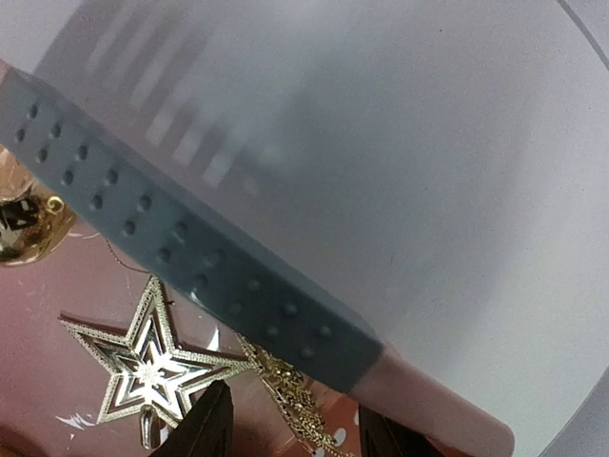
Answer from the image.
[INFO] the glittery gold ornament located at <295, 400> distance from viewpoint: 13.0 cm
[INFO] the point at <461, 444> to the point at <444, 92> dist: 13.0 cm
[INFO] the gold star located at <147, 367> camera distance: 12.7 cm
[INFO] Euclidean the point at <284, 156>–the gold star located at <147, 367>: 10.9 cm
